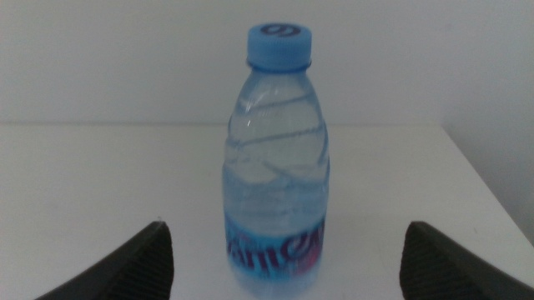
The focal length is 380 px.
> How much more forward travel do the fingers need to be level with the bottle? Answer in centimetres. Number only.
8.0
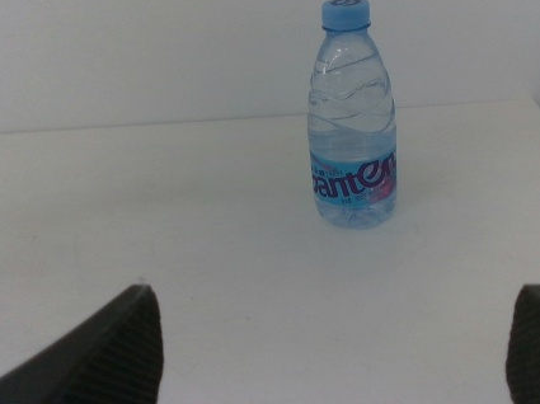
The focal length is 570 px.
> How much more forward travel do the fingers need to be level with the bottle? Answer in centimetres. Number only.
28.2
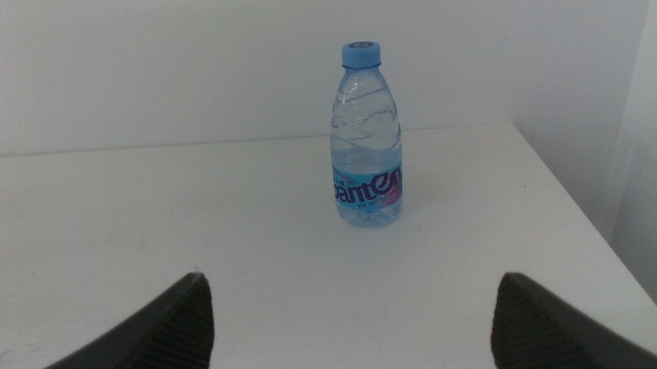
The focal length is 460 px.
> How much more forward travel do the fingers need to be level with the bottle? Answer in centimetres. Number only.
28.2
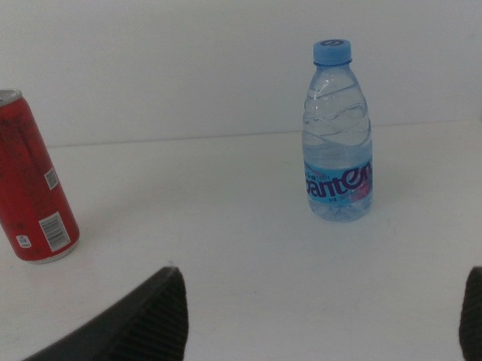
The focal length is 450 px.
> How much more forward travel do the fingers need to be level with the red can? Answer in centimetres. Number only.
25.4
